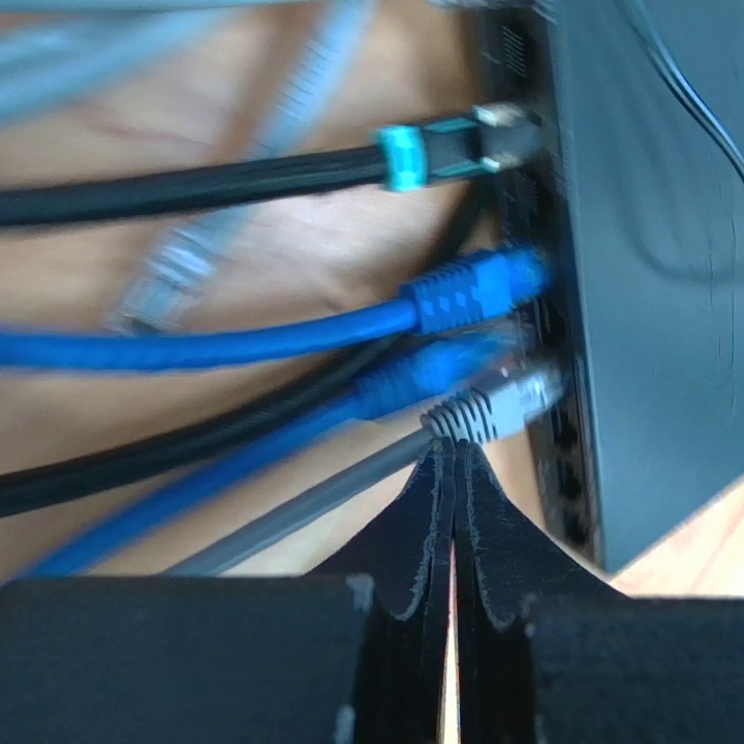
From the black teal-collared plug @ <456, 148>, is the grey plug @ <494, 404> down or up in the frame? down
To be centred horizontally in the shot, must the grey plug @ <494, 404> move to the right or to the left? left
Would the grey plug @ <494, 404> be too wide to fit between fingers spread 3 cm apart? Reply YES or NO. NO
